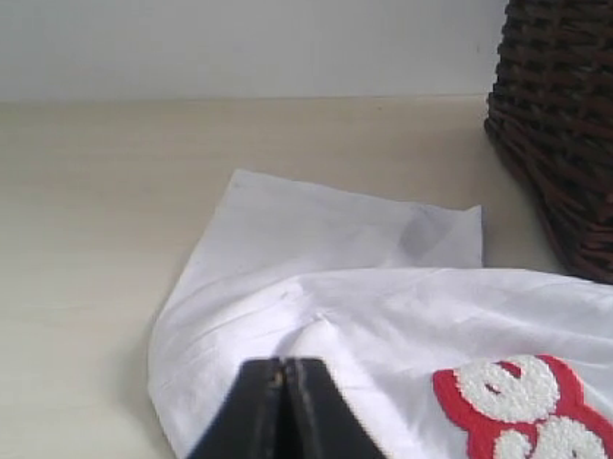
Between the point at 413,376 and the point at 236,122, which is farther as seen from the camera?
the point at 236,122

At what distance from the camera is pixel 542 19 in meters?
0.459

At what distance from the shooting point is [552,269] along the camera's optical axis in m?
0.435

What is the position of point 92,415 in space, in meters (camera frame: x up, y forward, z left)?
(-0.086, 0.331, 0.099)

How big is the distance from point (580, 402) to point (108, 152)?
361mm

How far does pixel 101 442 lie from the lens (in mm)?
320

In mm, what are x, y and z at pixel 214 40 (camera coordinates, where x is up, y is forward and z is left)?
(155, 583, 75)

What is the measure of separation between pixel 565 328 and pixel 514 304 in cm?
2.8

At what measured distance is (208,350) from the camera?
0.365 m

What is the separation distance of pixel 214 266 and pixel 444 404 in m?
0.159

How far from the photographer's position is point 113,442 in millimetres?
320

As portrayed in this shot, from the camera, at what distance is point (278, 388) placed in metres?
0.103

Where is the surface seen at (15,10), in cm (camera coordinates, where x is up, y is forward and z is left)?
(16.9, 54.9, 22.5)

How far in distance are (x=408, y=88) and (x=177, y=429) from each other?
1.316ft

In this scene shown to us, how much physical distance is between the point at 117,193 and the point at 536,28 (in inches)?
11.61

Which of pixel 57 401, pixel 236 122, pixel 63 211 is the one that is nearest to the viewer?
pixel 57 401

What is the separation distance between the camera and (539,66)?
0.471 metres

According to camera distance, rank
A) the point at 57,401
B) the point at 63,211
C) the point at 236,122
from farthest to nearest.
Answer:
the point at 236,122 → the point at 63,211 → the point at 57,401

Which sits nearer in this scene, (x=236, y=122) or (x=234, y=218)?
(x=234, y=218)

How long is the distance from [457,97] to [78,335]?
40.5 centimetres

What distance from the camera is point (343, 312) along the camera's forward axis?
15.46 inches

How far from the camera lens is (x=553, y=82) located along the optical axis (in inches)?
17.66

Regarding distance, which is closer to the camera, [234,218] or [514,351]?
[514,351]
